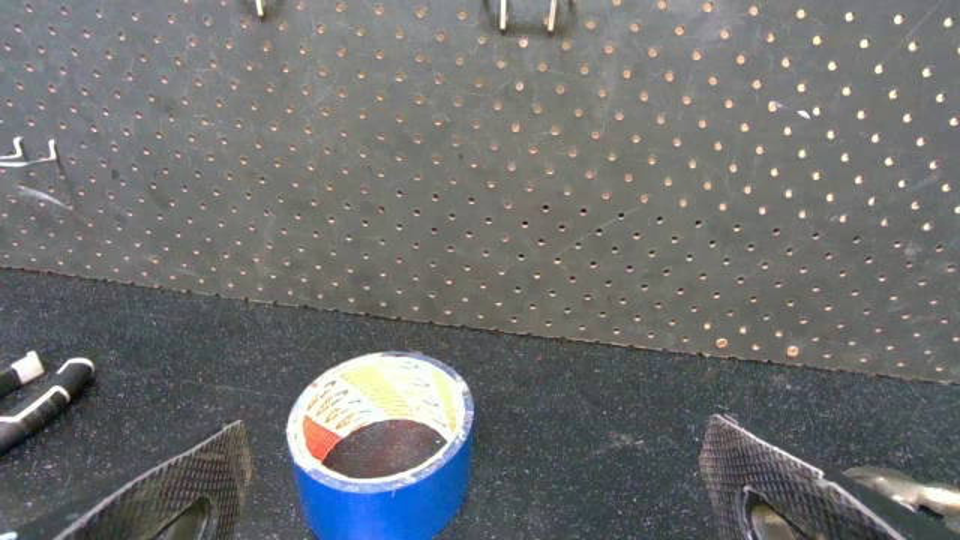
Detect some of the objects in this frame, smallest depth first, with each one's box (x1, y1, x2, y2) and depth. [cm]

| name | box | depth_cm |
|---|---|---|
| blue tape roll | [286, 352, 474, 540] | 22.0 |
| silver metal tool | [844, 466, 960, 532] | 25.6 |
| black cylindrical handle | [0, 358, 94, 454] | 27.9 |
| black pegboard | [0, 0, 960, 381] | 30.7 |

